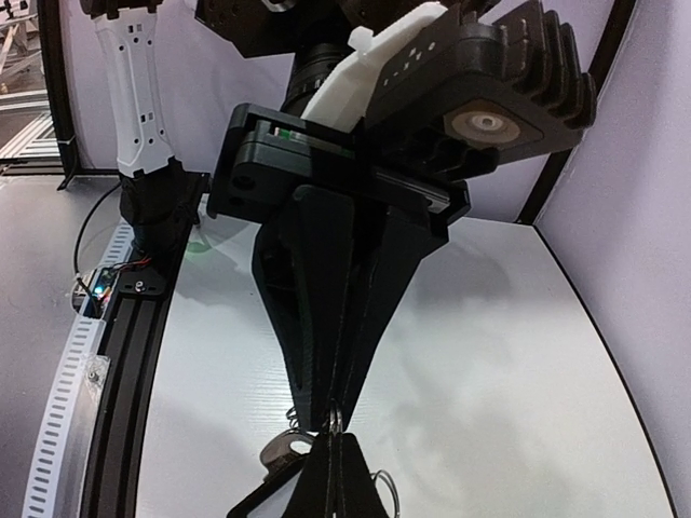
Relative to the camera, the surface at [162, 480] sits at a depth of 293 mm.
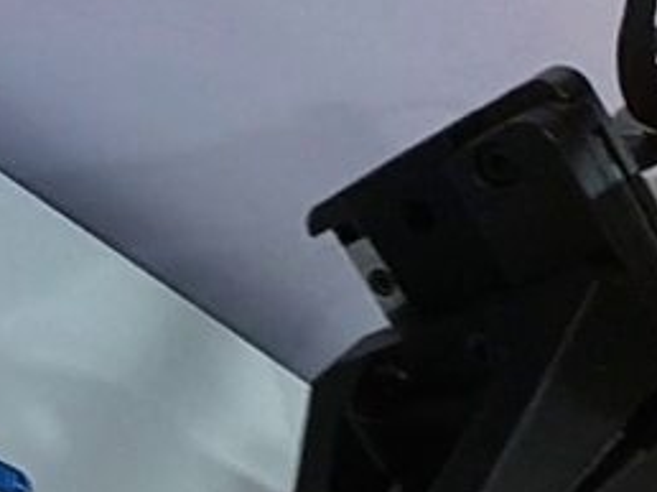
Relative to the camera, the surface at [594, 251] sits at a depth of 133 mm.
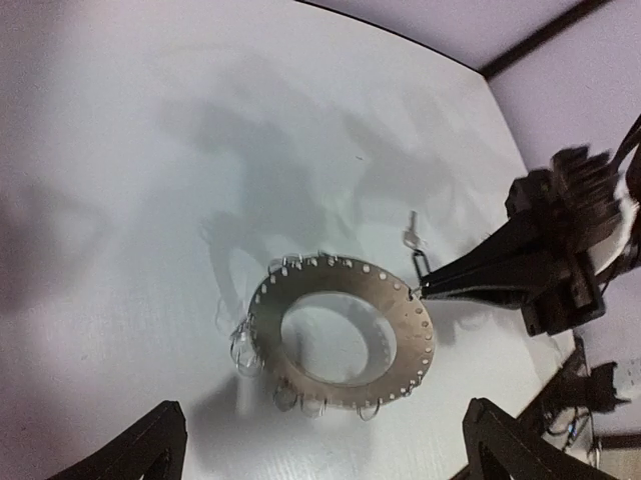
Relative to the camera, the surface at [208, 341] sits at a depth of 251 mm.
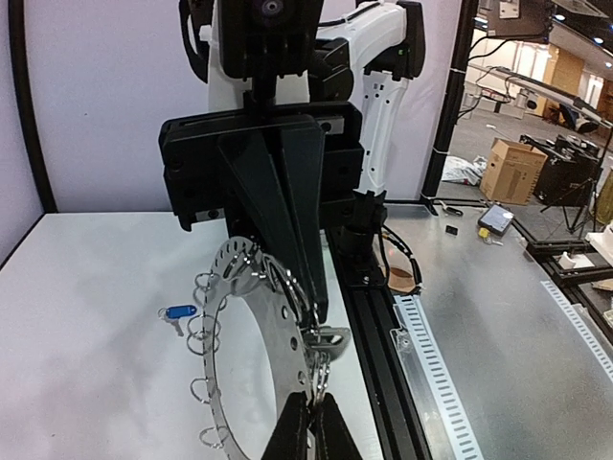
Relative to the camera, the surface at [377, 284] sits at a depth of 556 mm.
